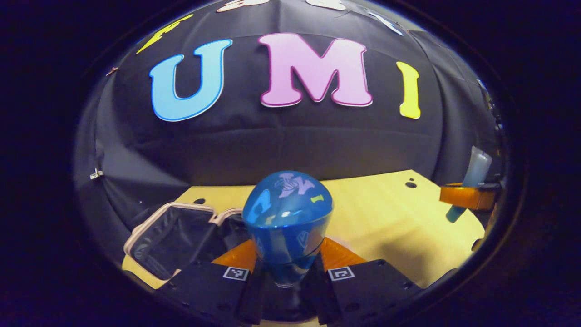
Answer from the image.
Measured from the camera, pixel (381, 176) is 55.8 centimetres away.
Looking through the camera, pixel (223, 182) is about 55.6 centimetres away.
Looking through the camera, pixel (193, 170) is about 50.4 centimetres away.
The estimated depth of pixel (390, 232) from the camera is 28.3 centimetres.
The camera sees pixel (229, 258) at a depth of 8.5 centimetres.
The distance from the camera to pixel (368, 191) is 47.5 centimetres.
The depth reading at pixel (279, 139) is 44.6 centimetres.
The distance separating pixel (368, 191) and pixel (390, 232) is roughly 21.6 centimetres.
